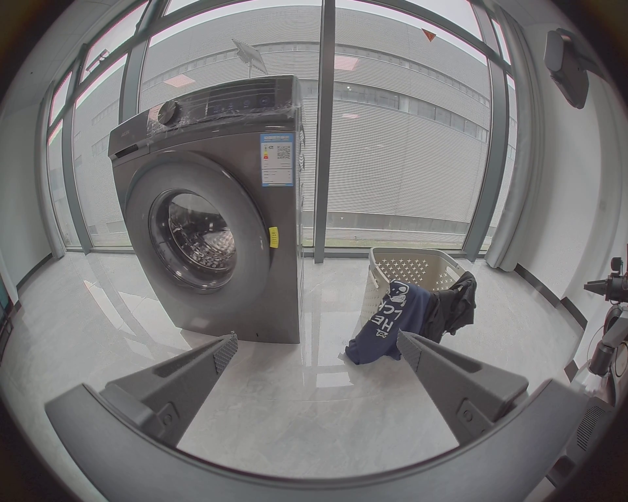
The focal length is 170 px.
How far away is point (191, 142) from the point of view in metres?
0.29

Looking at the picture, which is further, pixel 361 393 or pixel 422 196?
pixel 422 196

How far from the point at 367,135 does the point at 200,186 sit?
106.1 centimetres

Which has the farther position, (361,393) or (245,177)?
(361,393)

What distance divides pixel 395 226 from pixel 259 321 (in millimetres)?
1174

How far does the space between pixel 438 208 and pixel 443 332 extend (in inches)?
42.99

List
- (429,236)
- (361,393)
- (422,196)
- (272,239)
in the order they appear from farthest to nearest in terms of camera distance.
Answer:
(429,236) > (422,196) > (361,393) > (272,239)

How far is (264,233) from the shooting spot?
0.36m

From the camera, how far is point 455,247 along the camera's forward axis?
4.532ft

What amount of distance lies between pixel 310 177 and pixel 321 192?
0.455 ft

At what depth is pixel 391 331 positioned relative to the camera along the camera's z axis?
18.59 inches

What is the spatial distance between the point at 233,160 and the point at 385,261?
64.8 centimetres

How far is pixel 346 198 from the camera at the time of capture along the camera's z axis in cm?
115.2

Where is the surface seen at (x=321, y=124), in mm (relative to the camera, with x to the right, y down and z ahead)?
(40, -683, 788)

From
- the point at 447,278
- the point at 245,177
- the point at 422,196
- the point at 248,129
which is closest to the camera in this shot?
the point at 248,129

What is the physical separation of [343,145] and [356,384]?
1.25m

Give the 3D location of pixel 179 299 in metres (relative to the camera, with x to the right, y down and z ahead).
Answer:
(-0.451, 0.164, 0.469)

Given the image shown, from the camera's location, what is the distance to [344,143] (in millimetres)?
975

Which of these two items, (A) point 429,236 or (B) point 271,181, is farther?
(A) point 429,236

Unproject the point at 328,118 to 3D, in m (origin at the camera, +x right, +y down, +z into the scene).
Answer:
(0.079, -0.712, 0.771)

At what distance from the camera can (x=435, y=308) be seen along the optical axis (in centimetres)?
44.1

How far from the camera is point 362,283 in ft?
3.33

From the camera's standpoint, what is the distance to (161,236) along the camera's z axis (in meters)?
0.42
